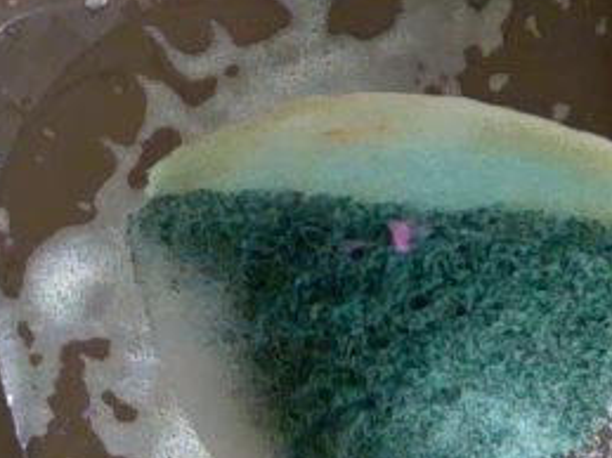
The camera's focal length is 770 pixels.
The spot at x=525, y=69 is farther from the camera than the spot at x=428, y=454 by 16 centimetres.
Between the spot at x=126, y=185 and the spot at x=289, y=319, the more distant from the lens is the spot at x=126, y=185.
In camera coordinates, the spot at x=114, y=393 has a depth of 24 centimetres.
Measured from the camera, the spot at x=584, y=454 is 26 centimetres away.
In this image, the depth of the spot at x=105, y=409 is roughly 24 centimetres.
